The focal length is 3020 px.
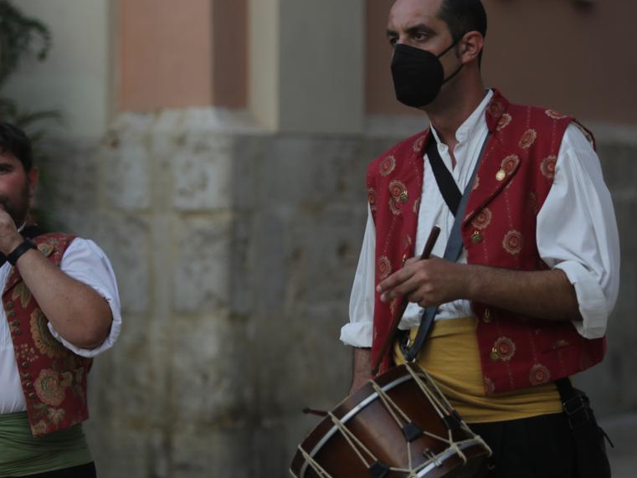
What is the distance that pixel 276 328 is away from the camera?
14.1m

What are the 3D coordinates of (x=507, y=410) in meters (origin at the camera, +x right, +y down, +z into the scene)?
(0.42, 0.38, 6.68)

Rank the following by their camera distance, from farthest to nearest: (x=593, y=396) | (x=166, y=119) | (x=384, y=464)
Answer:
(x=593, y=396)
(x=166, y=119)
(x=384, y=464)

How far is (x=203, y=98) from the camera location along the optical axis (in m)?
13.7

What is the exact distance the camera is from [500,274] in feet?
20.9

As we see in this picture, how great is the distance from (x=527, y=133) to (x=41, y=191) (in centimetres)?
756

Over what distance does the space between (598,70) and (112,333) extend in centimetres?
1232

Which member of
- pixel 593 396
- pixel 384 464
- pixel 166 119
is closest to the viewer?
pixel 384 464

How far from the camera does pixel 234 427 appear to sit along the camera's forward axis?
13.7 metres

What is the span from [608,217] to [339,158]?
830 centimetres

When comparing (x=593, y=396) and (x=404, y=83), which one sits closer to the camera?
(x=404, y=83)

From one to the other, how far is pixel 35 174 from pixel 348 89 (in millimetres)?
7126

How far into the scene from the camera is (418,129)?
1613cm

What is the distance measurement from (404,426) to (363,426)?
0.50 feet

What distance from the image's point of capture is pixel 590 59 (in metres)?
19.2

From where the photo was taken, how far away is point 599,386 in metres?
18.7

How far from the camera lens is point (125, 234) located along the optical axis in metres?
14.0

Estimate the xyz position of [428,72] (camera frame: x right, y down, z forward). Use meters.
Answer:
(0.25, -0.38, 6.84)

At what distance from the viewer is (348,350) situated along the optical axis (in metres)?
14.8

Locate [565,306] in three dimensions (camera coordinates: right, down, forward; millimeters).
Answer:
(522, 143, 6386)

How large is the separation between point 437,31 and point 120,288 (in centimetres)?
725

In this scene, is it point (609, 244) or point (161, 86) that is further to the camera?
point (161, 86)
